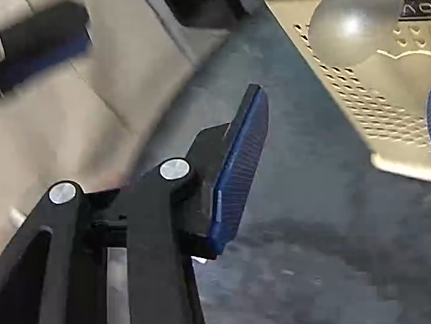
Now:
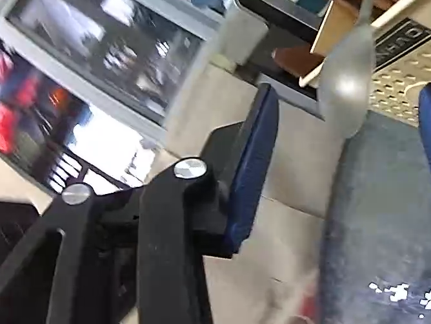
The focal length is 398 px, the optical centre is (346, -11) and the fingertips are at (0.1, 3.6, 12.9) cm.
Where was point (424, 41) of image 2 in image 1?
[427, 18]
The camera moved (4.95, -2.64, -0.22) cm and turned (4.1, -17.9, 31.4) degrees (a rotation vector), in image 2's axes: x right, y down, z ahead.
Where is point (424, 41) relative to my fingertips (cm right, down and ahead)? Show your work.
Match in image 1: (427, 18)
Lens distortion: small
Corrected for the turn = (427, 18) rotated by (-4.1, 17.9, -31.4) degrees = (576, -38)
Parallax in x = 576 - 424 = 152 px
Pixels from centre = 576 - 346 = 230 px
Depth = (focal length * move right - pixels from centre * move ahead) / parallax = (398 * 4.95 - 230 * (-0.22)) / 152 = (1970.1 - (-50.6)) / 152 = 2020.7 / 152 = 13.3 cm
Right of the camera = (x - centre x) * depth / focal length = (424 - 346) * 13.3 / 398 = 2.6 cm
Down from the camera = (y - centre y) * depth / focal length = (41 - (-11)) * 13.3 / 398 = 1.7 cm
Offset = (right, down, depth) - fingertips = (2.6, 1.7, 13.3) - (0.1, 3.6, 12.9) = (2.5, -1.9, 0.4) cm
Between the fingers? maybe
